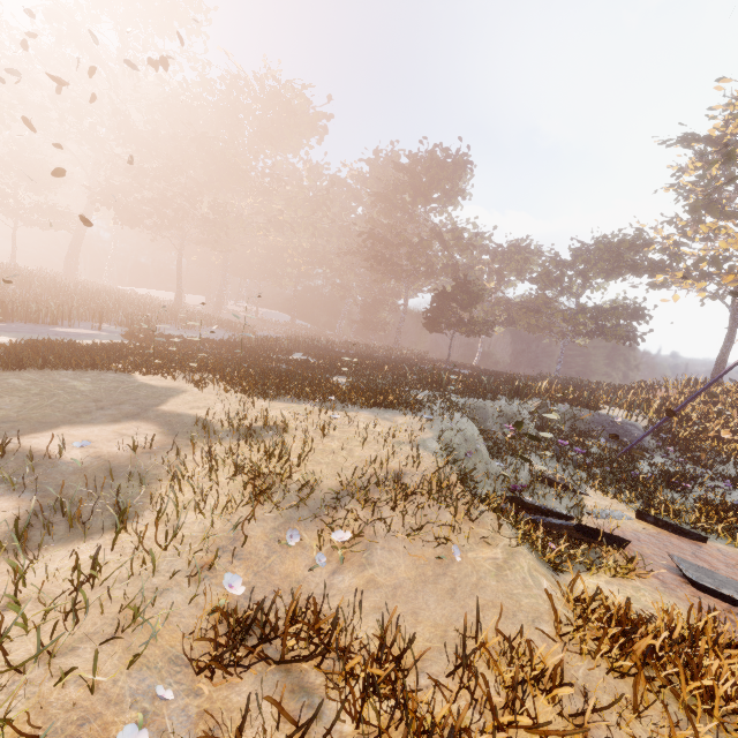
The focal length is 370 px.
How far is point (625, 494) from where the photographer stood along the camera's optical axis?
32.2 ft

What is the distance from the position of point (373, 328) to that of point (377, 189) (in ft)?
80.8

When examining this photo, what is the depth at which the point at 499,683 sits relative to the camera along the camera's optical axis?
313 centimetres

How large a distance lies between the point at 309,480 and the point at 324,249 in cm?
6924

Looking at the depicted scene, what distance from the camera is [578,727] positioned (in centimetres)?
289

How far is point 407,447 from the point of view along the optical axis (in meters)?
7.79

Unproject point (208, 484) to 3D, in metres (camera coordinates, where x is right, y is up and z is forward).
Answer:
(-2.40, -1.73, 5.51)

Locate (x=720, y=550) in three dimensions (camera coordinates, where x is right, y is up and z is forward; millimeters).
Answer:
(6932, -3586, 7285)

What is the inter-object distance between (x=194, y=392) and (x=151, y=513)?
5.79 meters

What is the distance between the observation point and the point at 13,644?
2.77 meters

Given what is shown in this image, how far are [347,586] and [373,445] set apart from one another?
3424 millimetres

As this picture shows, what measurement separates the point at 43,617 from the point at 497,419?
14486mm

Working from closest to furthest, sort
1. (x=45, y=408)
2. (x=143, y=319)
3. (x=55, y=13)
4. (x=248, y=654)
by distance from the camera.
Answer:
(x=248, y=654), (x=45, y=408), (x=143, y=319), (x=55, y=13)

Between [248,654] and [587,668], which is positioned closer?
[248,654]

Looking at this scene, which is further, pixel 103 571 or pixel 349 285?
pixel 349 285

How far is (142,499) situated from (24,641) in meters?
2.26

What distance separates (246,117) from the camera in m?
47.6

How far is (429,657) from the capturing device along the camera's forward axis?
3.52 meters

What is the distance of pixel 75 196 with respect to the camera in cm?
5997

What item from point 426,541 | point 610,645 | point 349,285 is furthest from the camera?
point 349,285

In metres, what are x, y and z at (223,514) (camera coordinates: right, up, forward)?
(-1.89, -1.89, 4.77)

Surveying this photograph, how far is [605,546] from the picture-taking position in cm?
639

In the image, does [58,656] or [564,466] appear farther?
[564,466]
